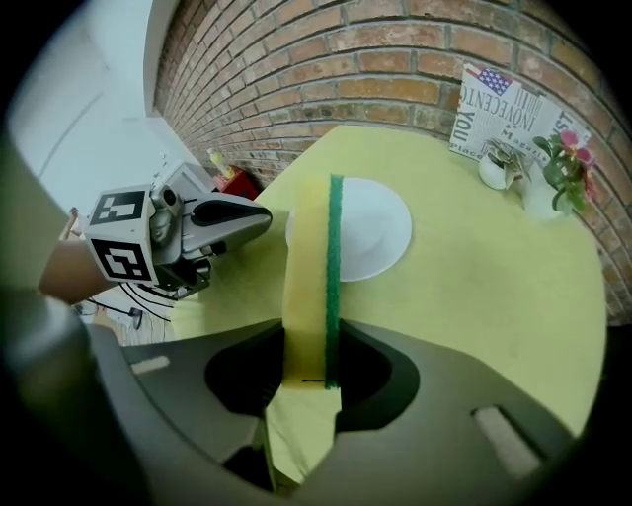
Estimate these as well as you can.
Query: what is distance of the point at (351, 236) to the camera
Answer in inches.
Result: The z-distance from the camera to the point at (351, 236) is 6.9 inches.
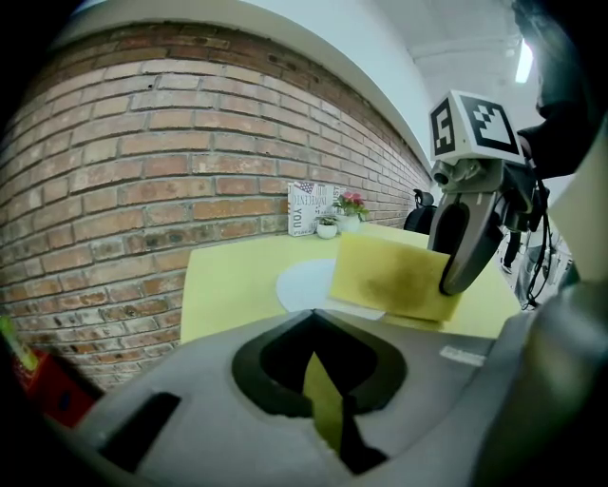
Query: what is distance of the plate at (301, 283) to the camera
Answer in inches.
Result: The z-distance from the camera to the plate at (301, 283) is 7.8 inches.
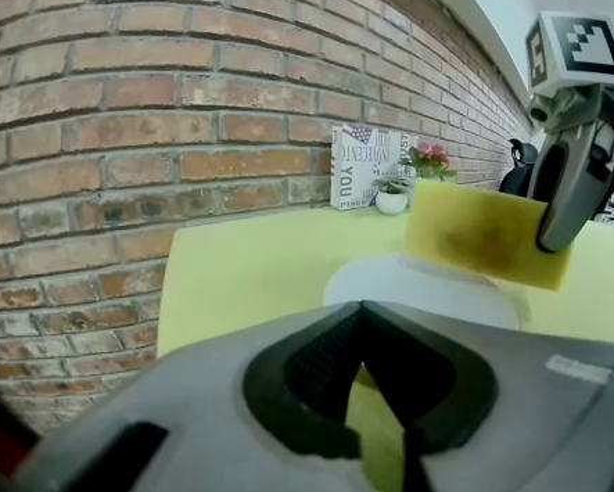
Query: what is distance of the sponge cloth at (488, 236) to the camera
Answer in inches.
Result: The z-distance from the camera to the sponge cloth at (488, 236) is 5.1 inches.
